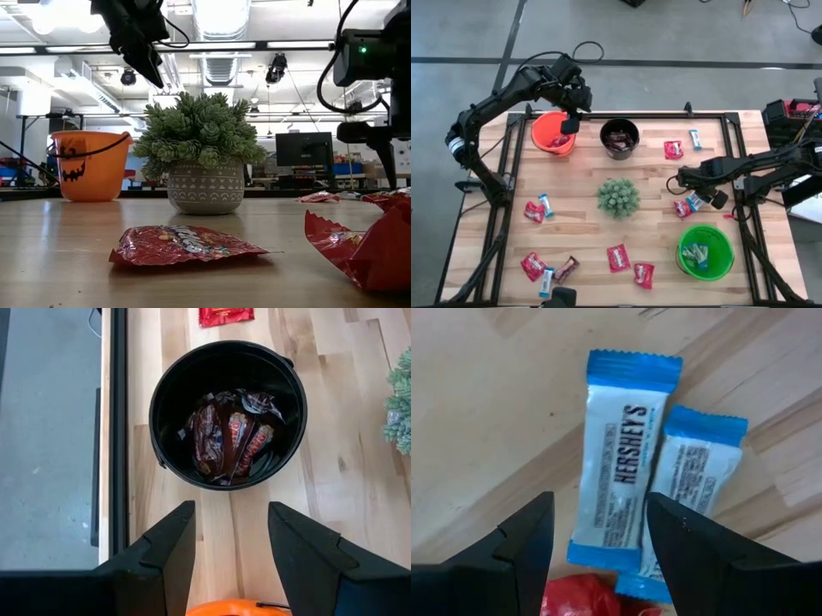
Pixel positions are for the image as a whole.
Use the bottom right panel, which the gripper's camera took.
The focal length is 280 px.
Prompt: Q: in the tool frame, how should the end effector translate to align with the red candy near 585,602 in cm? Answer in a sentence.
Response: The end effector points straight at the red candy near 585,602 after shifting 0.9 cm to the left and 4.9 cm down.

